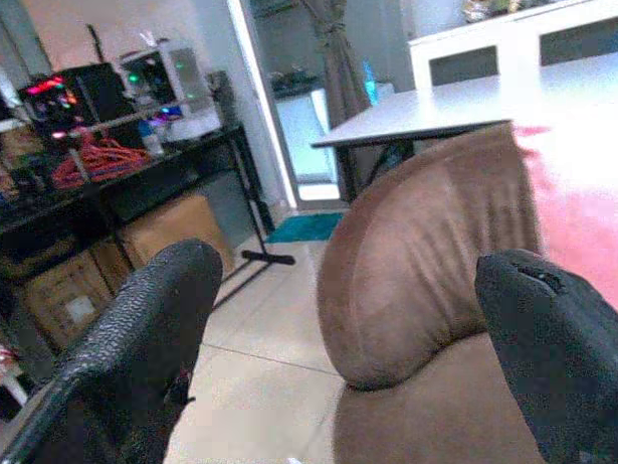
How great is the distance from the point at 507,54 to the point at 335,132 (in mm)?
685

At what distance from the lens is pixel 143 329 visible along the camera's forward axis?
0.07 metres

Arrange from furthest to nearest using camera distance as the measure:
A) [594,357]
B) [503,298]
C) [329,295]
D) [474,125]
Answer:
1. [474,125]
2. [329,295]
3. [503,298]
4. [594,357]

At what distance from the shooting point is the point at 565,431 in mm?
69

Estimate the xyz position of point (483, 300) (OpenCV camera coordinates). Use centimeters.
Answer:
(4.4, 1.7, 10.3)

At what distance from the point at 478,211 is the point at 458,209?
1.43 inches

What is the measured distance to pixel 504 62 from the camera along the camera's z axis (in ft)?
4.54

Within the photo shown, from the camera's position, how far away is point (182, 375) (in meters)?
0.08

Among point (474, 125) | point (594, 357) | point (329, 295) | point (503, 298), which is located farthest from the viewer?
point (474, 125)

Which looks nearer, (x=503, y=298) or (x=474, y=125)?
(x=503, y=298)

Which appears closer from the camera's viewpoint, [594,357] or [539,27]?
[594,357]

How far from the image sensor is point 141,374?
65mm

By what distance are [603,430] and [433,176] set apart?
30.25 inches

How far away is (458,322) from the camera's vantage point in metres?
0.79

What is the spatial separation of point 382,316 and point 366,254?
110 millimetres

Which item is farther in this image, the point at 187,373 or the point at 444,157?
the point at 444,157

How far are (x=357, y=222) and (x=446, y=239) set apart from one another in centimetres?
17.0

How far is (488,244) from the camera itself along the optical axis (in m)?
0.76

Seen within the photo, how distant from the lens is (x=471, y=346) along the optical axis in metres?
0.78

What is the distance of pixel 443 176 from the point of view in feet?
2.59

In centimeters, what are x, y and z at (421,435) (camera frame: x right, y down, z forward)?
(17.1, 30.7, 61.8)

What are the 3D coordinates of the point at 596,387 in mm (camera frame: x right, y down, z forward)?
(44, 24, 62)

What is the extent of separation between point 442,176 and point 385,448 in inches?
19.20
